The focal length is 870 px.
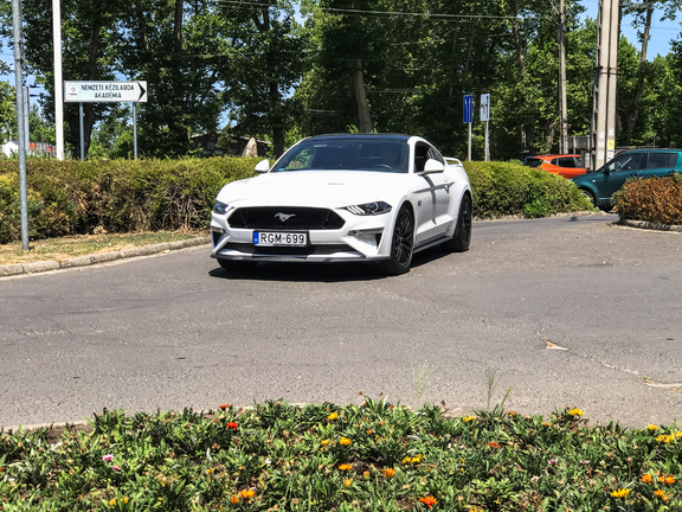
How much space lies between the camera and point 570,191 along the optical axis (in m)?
20.3

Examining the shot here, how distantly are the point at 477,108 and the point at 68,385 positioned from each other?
61.5 metres

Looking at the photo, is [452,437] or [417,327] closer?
[452,437]

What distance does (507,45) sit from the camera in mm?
60486

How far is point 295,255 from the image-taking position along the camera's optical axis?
891 cm

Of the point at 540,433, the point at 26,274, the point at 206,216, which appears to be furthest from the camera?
the point at 206,216

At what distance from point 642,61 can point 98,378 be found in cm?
5366

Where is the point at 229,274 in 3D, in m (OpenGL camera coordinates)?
(-1.26, -0.21, -9.75)

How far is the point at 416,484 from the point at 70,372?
2902mm

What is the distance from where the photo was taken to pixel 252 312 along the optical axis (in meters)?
7.45

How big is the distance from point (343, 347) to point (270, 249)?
308 cm

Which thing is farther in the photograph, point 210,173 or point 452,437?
point 210,173

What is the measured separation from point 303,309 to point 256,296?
0.83m

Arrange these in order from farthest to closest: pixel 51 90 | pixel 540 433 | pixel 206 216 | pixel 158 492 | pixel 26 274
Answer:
pixel 51 90 > pixel 206 216 > pixel 26 274 > pixel 540 433 > pixel 158 492

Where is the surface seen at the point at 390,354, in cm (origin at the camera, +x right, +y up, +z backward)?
(33, -66, -584)

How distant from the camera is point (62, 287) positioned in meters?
8.89

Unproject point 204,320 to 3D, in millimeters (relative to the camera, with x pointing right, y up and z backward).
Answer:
(-1118, -527, -7089)

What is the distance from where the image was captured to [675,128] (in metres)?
60.6

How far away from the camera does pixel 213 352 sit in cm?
593

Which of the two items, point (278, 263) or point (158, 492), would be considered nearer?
point (158, 492)

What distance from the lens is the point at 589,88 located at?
67.2 meters

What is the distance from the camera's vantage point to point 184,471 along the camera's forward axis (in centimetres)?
338

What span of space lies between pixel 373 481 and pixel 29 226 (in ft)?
35.5
